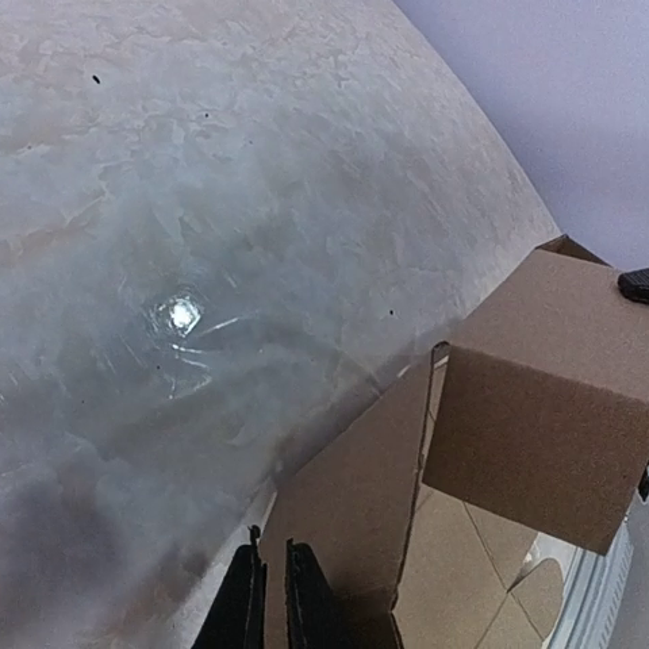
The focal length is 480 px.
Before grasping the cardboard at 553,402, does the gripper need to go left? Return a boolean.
false
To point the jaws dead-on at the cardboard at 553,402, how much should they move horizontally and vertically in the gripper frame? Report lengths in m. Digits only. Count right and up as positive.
0.064, 0.029
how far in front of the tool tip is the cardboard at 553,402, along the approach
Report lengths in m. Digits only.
0.015
